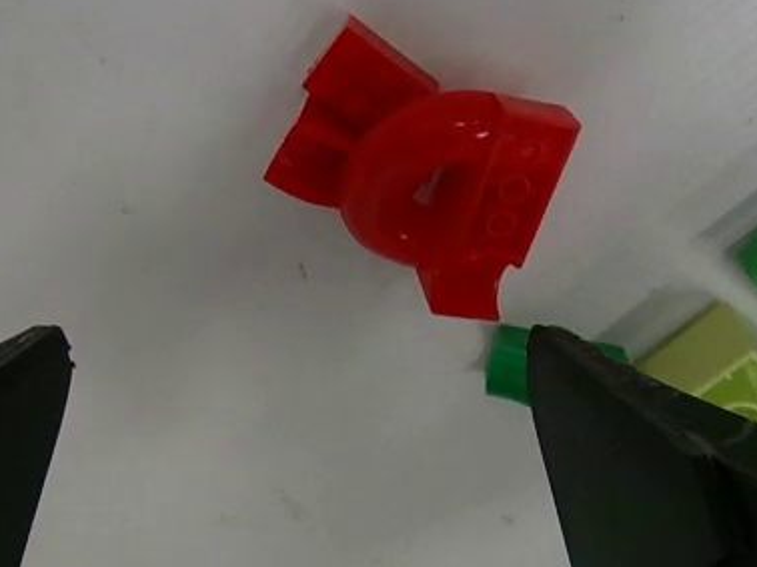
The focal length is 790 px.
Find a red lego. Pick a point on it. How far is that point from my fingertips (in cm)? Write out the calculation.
Where the fingertips would meet: at (291, 343), depth ~ 14.9 cm
Red lego: at (439, 177), depth ~ 16.1 cm
Forward = object depth - fingertip depth = 16.1 - 14.9 = 1.2 cm
Right of the fingertips ~ 3.0 cm
Down from the fingertips ~ -3.3 cm
Distance = sqrt(forward**2 + right**2 + down**2) = sqrt(1.2**2 + 3.0**2 + (-3.3)**2) = 4.6 cm
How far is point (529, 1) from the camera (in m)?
0.155
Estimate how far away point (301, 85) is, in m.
0.171
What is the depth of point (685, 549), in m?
0.086
